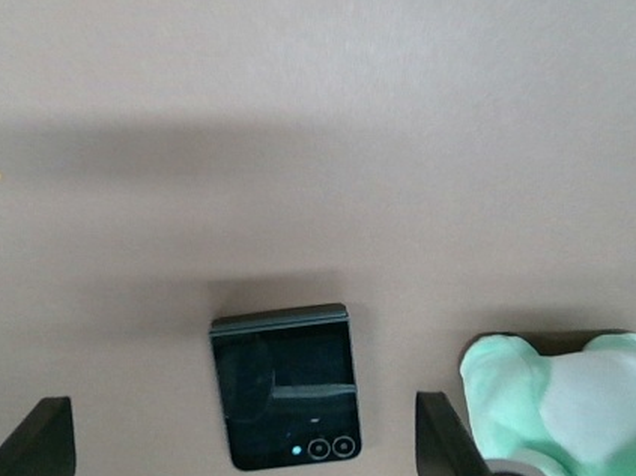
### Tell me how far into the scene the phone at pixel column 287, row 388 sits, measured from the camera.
roughly 30.2 cm

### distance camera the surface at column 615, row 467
roughly 19.8 cm

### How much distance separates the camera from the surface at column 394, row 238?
roughly 30.1 cm

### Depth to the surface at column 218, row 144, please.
roughly 28.5 cm

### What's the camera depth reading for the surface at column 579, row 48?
roughly 28.2 cm

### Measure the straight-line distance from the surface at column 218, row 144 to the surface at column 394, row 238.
roughly 10.1 cm

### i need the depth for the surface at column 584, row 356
roughly 27.5 cm

